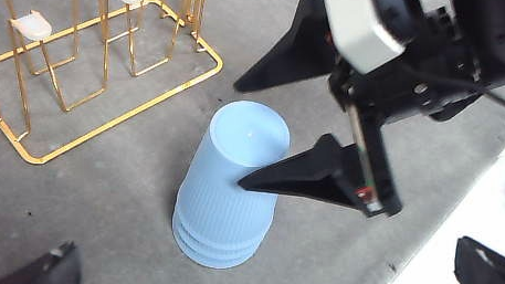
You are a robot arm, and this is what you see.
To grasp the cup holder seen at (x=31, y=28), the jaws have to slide left.
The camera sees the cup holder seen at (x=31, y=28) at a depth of 355 mm.
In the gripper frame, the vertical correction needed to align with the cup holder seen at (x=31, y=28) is 17 mm up.
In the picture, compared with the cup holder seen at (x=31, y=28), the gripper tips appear lower.
